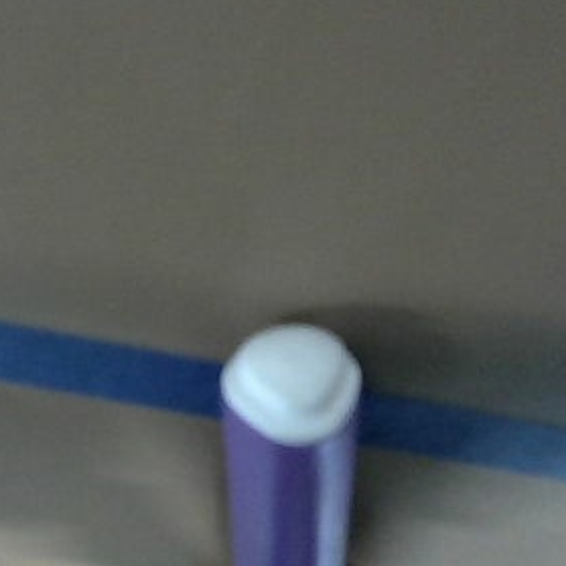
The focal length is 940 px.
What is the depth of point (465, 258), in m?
0.107
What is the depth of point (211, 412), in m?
0.126
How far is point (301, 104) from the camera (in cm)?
9.4
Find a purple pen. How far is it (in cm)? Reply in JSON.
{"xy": [291, 384], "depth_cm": 10.8}
